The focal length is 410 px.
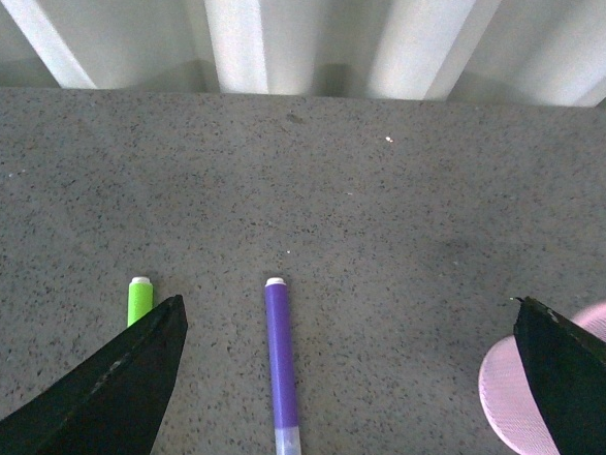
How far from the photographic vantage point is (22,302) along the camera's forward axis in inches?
11.29

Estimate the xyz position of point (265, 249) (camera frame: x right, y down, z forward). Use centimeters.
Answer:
(-2.8, 1.7, 31.6)

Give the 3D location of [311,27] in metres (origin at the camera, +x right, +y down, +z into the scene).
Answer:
(0.007, -0.158, 0.324)

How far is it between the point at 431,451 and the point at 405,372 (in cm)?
5.0

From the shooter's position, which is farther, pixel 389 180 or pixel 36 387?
pixel 389 180

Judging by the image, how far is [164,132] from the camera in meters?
0.357

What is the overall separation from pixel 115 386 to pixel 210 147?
30.2 centimetres

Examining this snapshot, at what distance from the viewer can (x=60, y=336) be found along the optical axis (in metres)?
0.279

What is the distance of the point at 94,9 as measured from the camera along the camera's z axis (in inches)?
12.09

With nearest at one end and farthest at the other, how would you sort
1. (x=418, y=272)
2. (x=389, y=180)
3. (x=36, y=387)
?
(x=36, y=387) < (x=418, y=272) < (x=389, y=180)

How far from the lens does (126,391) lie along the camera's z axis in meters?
0.074

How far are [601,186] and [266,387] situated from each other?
0.341 meters

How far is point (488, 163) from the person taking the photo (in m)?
0.367

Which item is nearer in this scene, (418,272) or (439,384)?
(439,384)

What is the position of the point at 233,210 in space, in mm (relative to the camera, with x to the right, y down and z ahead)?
(-55, -13, 328)

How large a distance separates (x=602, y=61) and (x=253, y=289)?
0.352m

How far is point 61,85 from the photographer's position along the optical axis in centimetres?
37.8

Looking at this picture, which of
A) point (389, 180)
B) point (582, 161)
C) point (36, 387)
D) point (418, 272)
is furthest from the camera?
point (582, 161)

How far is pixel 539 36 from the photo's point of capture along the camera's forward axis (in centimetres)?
37.6

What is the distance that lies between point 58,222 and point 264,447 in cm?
22.3

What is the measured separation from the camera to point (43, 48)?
331 mm

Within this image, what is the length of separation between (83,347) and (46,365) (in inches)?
0.92

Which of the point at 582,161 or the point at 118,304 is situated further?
the point at 582,161
